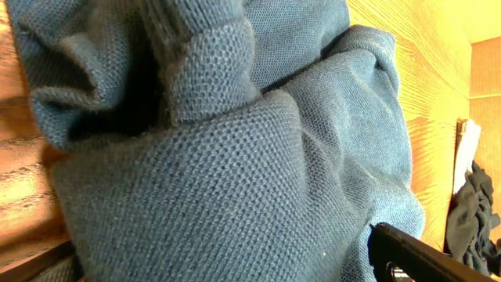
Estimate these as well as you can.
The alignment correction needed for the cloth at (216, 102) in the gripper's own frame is 0.8cm to the left and 5.3cm up.
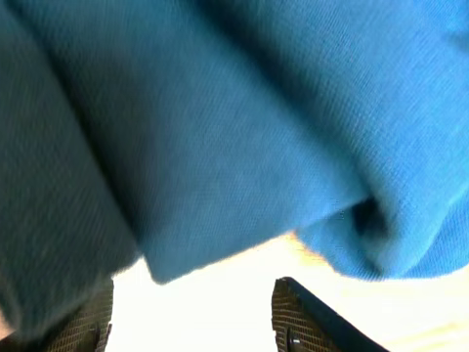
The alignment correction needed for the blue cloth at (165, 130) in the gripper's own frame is 0.9cm to the left and 4.0cm up.
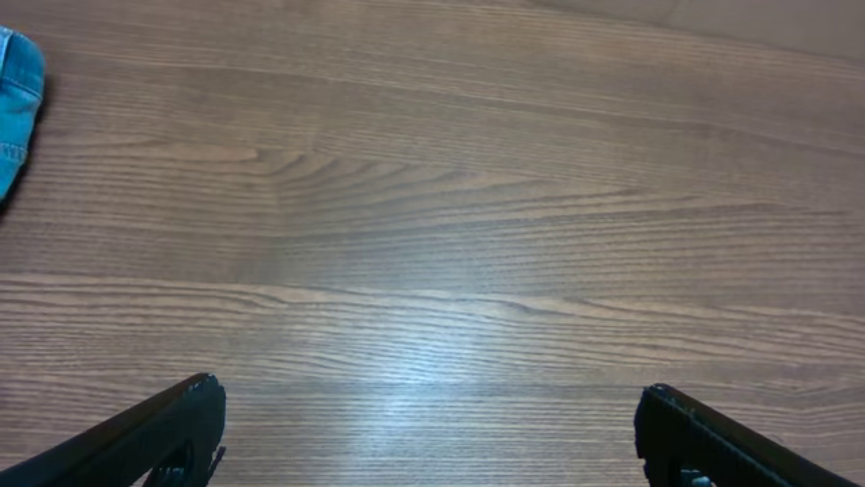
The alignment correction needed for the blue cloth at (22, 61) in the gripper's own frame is 30.4cm to the left and 5.2cm up.
